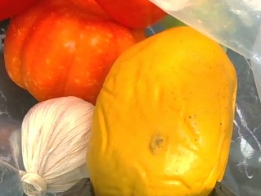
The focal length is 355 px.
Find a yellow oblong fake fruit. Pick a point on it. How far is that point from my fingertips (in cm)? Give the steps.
Where the fingertips would meet: at (152, 190), depth: about 14.9 cm
Yellow oblong fake fruit: at (161, 133), depth: about 11.9 cm
Ahead = object depth - fingertip depth = 11.9 - 14.9 = -3.0 cm
Right of the fingertips: about 0.4 cm
Down from the fingertips: about -2.3 cm
Total distance = sqrt(ahead^2 + right^2 + down^2) = sqrt((-3.0)^2 + 0.4^2 + (-2.3)^2) = 3.8 cm
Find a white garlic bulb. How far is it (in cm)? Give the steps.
Position in the image: (55, 140)
Edge pixels: (51, 192), (59, 98)
Size in the image = sqrt((59 - 51)^2 + (192 - 98)^2) = 94 px
Real size: about 4.2 cm
Depth = focal length * real size / size in the image = 355 * 4.2 / 94 = 15.9 cm
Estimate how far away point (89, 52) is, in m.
0.168
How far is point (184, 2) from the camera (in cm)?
13.6
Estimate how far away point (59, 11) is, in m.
0.171
